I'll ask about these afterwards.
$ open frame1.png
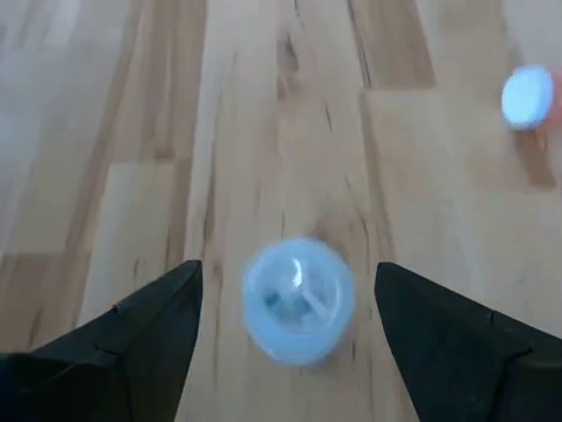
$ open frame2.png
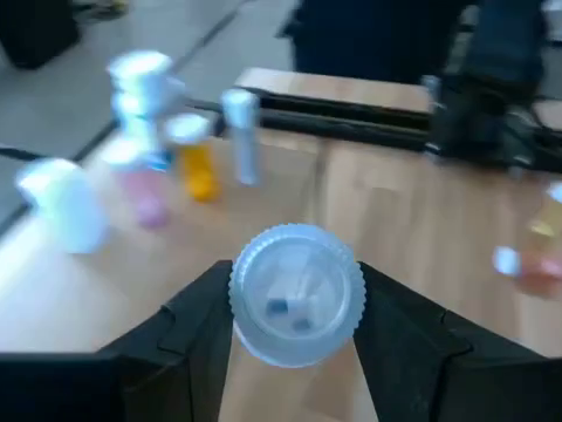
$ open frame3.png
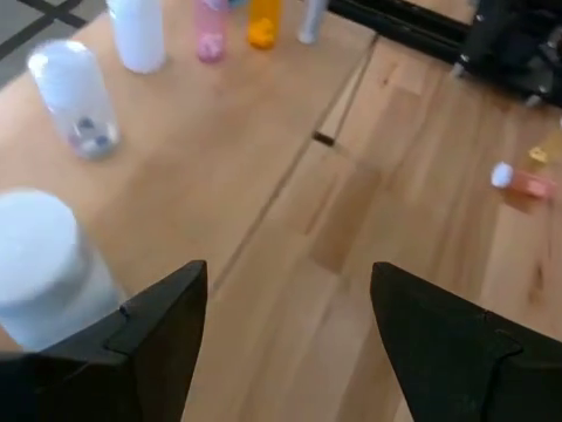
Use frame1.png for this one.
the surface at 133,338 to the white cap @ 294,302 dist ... 5.2 cm
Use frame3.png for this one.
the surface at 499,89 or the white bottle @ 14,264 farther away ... the surface at 499,89
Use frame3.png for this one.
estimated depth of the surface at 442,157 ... 46.7 cm
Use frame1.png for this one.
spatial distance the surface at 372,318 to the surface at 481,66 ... 15.8 cm
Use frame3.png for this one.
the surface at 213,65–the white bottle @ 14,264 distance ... 21.0 cm
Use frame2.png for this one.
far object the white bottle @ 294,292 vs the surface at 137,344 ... the white bottle @ 294,292
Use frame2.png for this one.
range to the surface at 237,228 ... 26.4 cm
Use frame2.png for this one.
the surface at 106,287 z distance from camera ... 23.6 cm
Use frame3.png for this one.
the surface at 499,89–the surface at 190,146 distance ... 49.2 cm
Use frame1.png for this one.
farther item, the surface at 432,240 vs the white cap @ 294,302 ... the surface at 432,240
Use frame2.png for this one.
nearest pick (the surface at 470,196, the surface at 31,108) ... the surface at 470,196
